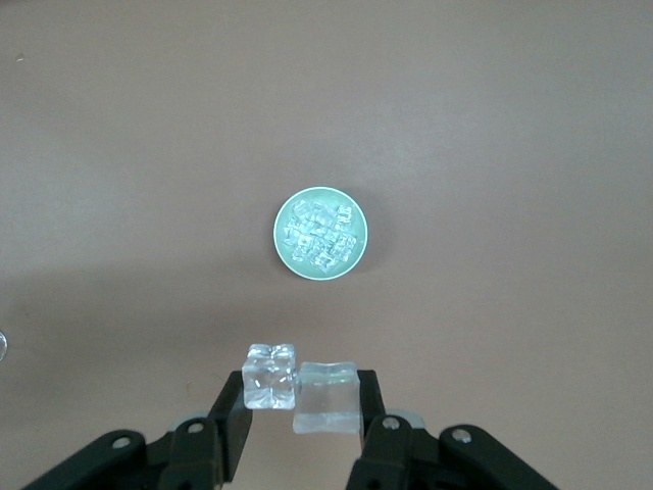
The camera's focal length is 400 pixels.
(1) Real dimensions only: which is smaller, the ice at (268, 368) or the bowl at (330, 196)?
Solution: The ice
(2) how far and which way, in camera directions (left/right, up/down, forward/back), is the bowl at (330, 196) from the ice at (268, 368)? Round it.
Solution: Right by 2 centimetres, then up by 12 centimetres, then forward by 42 centimetres
